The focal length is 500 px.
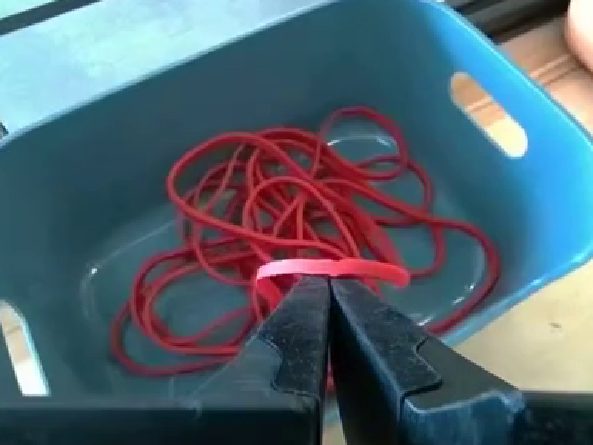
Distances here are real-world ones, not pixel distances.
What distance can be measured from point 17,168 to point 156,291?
0.057 m

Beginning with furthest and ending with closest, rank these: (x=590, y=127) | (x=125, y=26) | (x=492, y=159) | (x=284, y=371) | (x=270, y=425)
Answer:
(x=125, y=26) → (x=590, y=127) → (x=492, y=159) → (x=284, y=371) → (x=270, y=425)

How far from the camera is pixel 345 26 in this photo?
0.516 feet

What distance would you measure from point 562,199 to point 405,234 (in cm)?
5.3

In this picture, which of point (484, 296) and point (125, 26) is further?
point (125, 26)

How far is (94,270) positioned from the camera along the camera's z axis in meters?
0.168

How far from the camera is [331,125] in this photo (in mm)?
185

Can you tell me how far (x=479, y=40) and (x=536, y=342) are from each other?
0.098 meters

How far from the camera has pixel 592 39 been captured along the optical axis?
0.205 meters

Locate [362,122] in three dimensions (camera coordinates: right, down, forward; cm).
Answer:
(2.5, -3.8, 18.7)

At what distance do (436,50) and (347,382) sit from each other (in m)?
0.114

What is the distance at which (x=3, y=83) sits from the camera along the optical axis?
4.395 ft

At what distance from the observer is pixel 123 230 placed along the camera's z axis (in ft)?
0.560

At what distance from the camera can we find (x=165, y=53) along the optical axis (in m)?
1.390

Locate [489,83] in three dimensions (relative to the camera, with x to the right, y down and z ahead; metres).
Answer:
(0.057, -0.041, 0.147)

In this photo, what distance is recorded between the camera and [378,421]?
0.230 ft

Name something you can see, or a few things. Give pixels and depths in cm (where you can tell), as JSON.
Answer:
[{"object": "red rubber band", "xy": [327, 264]}, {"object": "grey-blue basket", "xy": [529, 193], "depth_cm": 15.0}]
